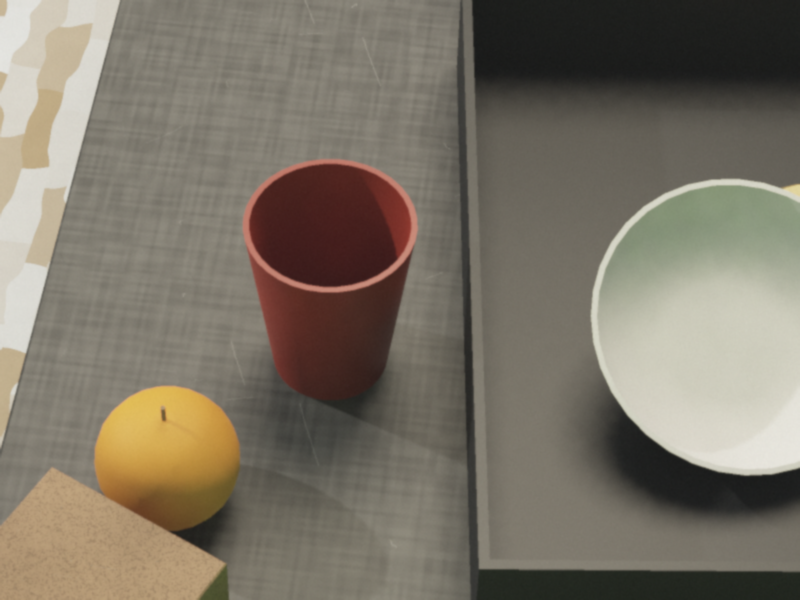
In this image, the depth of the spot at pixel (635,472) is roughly 1.24 m.
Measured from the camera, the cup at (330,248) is 1.27 m away.
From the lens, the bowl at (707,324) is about 1.27 m away.
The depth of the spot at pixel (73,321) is 1.30 m.
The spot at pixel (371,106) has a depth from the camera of 1.41 m.
